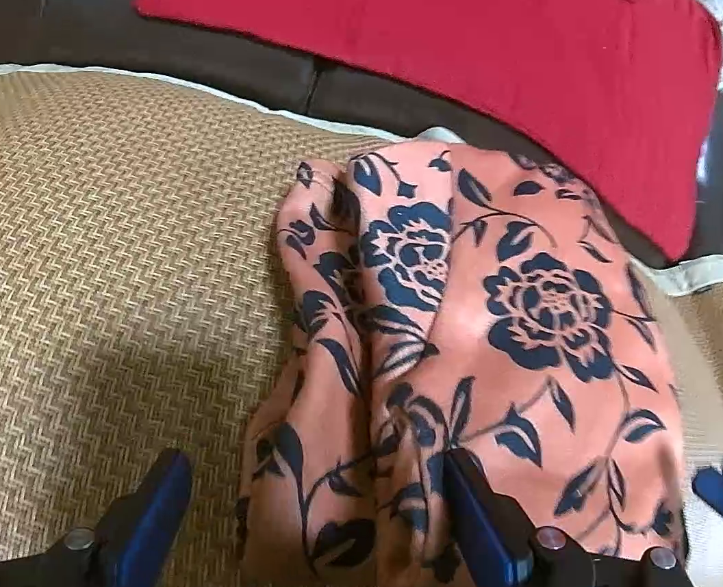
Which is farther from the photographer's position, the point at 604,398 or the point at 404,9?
the point at 404,9

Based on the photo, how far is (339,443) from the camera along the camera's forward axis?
6.28 inches

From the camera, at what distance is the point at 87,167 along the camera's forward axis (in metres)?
0.242

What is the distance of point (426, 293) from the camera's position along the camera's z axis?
20.1cm

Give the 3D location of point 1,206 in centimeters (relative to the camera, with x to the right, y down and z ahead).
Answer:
(-22.0, -6.3, 18.9)

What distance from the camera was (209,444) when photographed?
0.182m

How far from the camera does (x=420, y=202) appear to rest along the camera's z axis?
23.8 centimetres

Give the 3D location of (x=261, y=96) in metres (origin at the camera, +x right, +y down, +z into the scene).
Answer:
(-0.116, -0.248, 0.472)

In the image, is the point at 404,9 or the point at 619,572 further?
the point at 404,9

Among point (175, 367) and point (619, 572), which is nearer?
point (619, 572)

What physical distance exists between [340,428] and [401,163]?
0.542 feet

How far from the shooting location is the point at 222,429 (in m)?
0.189

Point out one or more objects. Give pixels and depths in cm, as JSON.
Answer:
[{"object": "woven straw mat", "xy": [38, 299], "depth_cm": 17.5}, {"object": "red cloth", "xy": [437, 12], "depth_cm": 46.2}]

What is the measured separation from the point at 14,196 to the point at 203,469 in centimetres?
21.1

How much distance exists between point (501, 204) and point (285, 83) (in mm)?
350

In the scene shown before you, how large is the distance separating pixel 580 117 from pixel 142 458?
2.236ft

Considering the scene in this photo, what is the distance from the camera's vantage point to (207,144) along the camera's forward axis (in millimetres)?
314

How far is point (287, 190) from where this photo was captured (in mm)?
314
